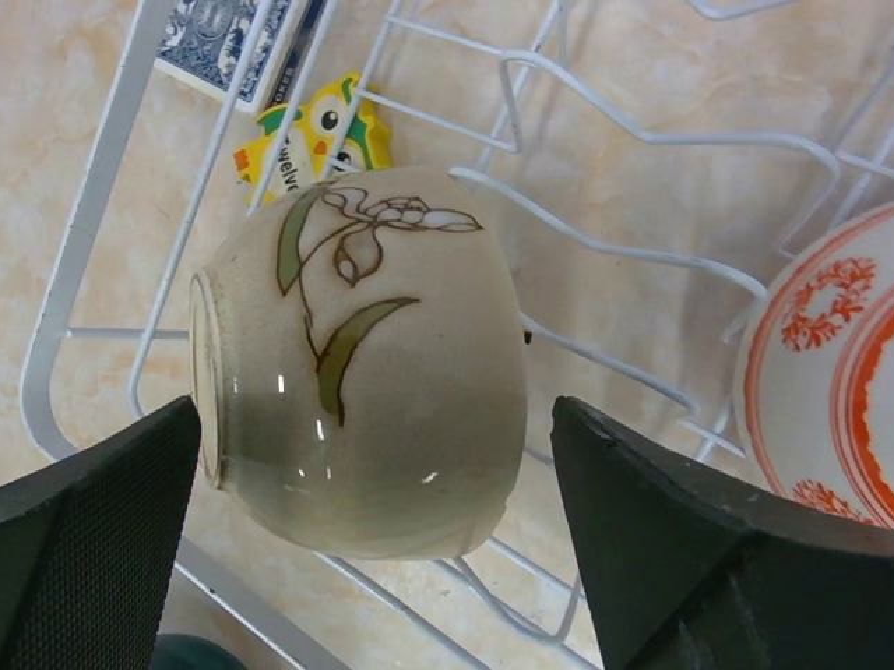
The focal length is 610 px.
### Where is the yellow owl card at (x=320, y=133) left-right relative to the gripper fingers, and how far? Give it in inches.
Left 0.9 inches

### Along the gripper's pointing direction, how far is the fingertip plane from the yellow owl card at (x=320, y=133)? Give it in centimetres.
14.8 centimetres

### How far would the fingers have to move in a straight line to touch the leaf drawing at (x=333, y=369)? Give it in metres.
0.027 metres

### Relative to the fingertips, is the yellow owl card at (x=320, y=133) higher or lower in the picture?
Higher

